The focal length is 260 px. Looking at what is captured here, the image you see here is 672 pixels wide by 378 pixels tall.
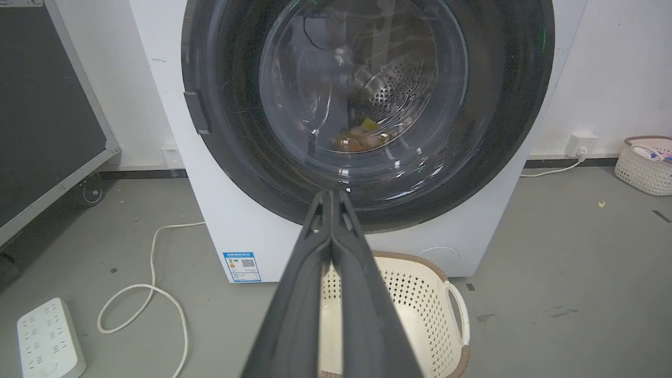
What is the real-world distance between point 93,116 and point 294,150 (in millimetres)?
982

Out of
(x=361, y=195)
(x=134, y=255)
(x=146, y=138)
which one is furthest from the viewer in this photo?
(x=146, y=138)

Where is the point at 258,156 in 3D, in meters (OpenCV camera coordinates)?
(-0.124, -0.043, 0.417)

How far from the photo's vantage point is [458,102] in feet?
1.333

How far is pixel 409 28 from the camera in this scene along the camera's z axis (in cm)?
36.1

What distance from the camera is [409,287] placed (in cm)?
57.0

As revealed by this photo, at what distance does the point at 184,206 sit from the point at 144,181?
32.7 cm

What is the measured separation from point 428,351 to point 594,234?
2.328 feet

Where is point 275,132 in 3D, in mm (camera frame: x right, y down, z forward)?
(-100, -86, 434)

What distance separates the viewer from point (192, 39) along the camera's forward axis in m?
0.320

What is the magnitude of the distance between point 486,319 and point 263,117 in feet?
2.133

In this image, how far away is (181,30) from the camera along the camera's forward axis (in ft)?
1.100

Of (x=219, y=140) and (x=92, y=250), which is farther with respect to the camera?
(x=92, y=250)

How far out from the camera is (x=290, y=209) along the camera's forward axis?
1.509ft

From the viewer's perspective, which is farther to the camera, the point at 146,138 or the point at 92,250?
the point at 146,138

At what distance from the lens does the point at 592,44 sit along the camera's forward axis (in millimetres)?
828

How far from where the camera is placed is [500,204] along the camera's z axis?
0.505 meters

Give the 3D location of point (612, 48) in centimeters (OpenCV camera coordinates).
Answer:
(98.4, -47.8, 83.3)

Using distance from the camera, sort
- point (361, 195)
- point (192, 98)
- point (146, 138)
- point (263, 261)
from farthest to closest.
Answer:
point (146, 138) → point (263, 261) → point (361, 195) → point (192, 98)

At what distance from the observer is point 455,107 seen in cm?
41.0

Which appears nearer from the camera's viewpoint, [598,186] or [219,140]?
[219,140]

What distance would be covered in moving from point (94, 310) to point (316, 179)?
2.239 ft

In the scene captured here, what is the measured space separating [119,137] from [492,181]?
1.313 metres
